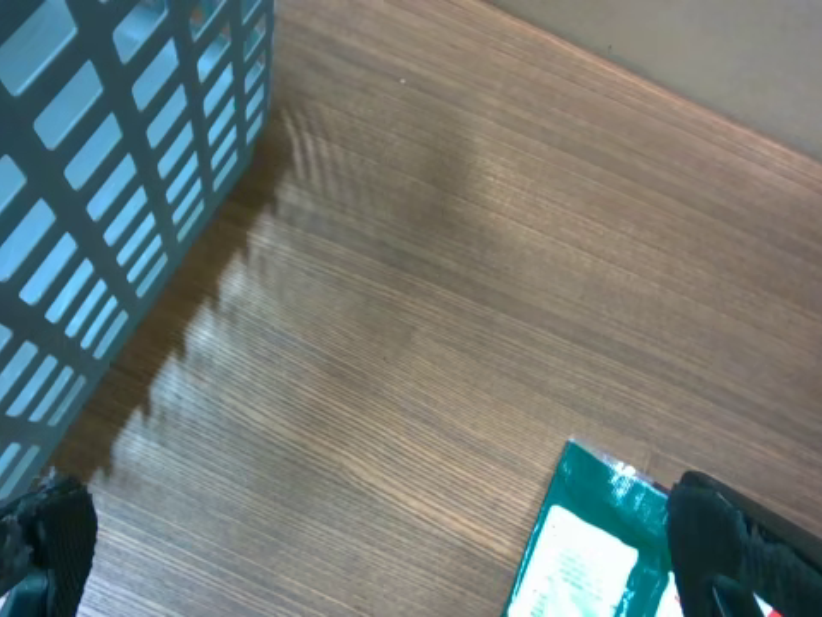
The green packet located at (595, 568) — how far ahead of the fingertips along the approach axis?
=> The green packet located at (595, 568) is 138 mm ahead.
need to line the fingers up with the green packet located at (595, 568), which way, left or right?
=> Right for the green packet located at (595, 568).
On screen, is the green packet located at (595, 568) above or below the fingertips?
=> In the picture, the green packet located at (595, 568) is below the fingertips.
